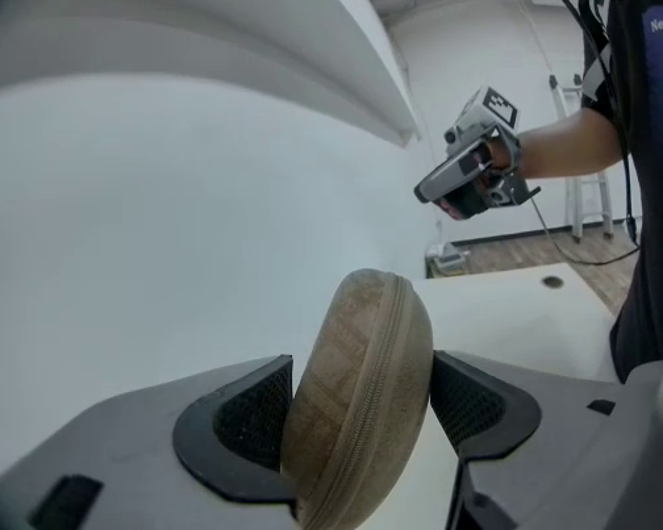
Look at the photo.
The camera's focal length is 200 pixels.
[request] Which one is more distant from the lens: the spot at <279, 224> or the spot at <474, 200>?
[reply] The spot at <279, 224>.
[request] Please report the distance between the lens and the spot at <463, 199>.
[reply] 22.8cm.
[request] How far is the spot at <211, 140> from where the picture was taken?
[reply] 24.2cm.
